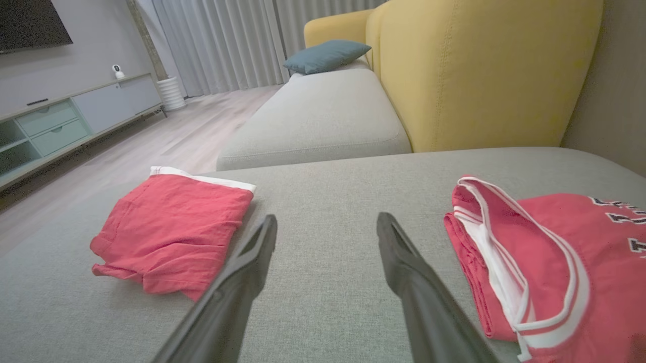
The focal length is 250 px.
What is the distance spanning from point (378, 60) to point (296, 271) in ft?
5.19

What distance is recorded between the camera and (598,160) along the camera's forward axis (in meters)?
0.39

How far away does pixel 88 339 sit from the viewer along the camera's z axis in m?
0.24

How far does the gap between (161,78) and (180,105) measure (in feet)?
1.22

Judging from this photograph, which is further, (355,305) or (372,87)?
(372,87)

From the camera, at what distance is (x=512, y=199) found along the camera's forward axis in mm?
241

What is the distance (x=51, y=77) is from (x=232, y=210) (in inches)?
116.05

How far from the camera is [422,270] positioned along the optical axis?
3.07 inches

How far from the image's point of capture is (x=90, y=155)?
211.1cm

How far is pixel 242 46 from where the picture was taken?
335.1 cm

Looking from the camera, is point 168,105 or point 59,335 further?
point 168,105

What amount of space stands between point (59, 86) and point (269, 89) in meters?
2.09

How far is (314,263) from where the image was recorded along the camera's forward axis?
26.9cm

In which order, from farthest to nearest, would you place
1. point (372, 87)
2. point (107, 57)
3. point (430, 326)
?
point (107, 57), point (372, 87), point (430, 326)

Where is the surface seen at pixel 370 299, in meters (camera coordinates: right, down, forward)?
(0.043, 0.090, 0.229)

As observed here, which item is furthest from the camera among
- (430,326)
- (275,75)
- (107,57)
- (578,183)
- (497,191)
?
(275,75)

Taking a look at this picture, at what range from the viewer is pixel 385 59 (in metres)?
1.15

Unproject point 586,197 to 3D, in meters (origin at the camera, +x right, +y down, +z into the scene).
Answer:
(0.281, -0.004, 0.253)

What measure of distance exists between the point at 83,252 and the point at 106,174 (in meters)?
1.75

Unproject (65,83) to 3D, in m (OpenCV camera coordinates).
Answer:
(-2.296, -1.059, 2.089)

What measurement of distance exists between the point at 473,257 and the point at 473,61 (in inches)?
16.15

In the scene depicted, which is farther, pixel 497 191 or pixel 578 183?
pixel 578 183

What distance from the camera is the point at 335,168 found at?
1.481ft
